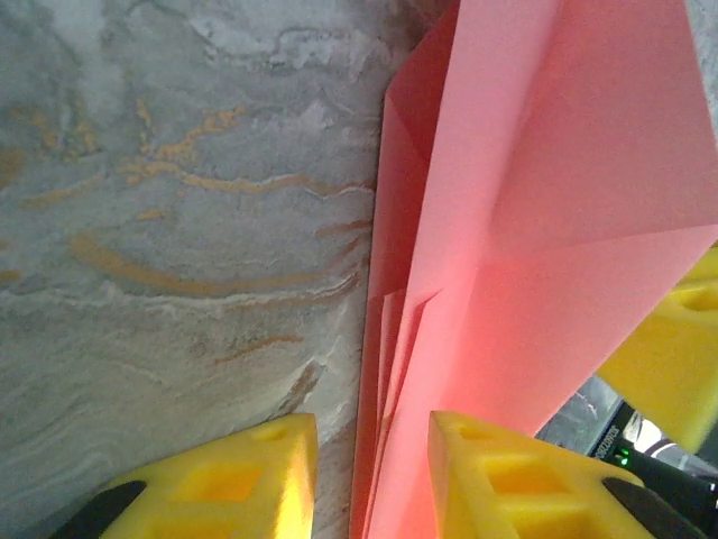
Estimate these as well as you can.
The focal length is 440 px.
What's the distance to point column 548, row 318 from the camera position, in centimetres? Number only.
11.3
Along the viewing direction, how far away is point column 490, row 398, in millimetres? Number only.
122
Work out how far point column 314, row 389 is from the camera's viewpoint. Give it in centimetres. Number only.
9.3
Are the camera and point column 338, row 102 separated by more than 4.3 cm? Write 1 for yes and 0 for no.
1
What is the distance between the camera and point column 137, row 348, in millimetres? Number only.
64
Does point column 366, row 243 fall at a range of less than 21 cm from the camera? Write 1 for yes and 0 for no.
1
